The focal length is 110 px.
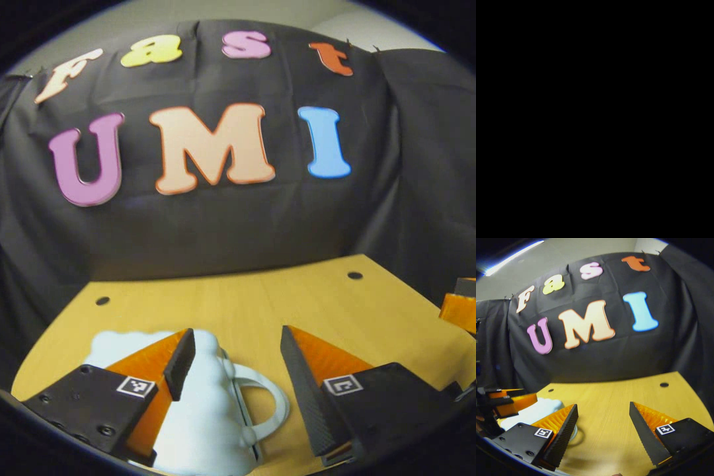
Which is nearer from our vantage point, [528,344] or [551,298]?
[551,298]

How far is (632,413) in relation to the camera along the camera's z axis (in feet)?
0.41

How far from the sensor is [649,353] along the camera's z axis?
640mm

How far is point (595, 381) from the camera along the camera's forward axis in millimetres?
793

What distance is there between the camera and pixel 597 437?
0.30 meters

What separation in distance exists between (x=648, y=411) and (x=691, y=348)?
860 mm

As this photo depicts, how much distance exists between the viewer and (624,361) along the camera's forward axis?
2.272ft

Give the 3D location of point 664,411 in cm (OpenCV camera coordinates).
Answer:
(29.9, 26.6, 32.8)

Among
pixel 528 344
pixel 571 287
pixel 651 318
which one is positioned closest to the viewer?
pixel 651 318

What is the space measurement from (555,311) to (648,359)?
80.7 cm

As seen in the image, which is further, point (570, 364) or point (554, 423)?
point (570, 364)

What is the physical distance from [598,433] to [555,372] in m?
0.67

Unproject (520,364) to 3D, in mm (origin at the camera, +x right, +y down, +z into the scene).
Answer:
(-793, 90, 920)

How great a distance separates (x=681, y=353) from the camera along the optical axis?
618mm

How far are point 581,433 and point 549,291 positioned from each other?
117.1 cm

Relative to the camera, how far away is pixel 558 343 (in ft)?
2.55

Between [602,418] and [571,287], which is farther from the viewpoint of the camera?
[571,287]

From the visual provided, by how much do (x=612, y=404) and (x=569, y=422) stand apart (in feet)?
1.50

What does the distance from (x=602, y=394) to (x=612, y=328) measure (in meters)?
0.48

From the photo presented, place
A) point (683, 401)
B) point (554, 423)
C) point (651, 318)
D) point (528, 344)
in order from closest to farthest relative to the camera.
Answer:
point (554, 423) < point (683, 401) < point (651, 318) < point (528, 344)

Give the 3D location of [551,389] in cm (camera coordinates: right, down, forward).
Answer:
(-37.5, 30.9, 80.1)

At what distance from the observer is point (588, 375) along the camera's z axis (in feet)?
2.58

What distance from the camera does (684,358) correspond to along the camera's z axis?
2.015ft
